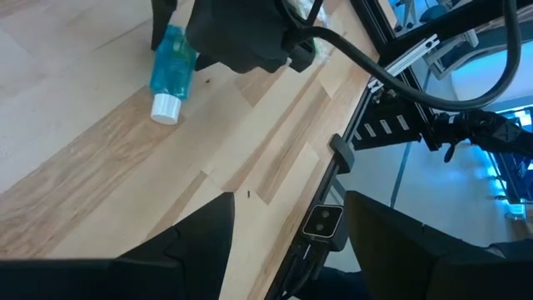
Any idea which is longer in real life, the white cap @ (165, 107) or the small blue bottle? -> The small blue bottle.
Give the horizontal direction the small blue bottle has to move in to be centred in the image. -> Right.
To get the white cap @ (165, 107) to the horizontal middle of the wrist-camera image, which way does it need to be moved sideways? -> Right.
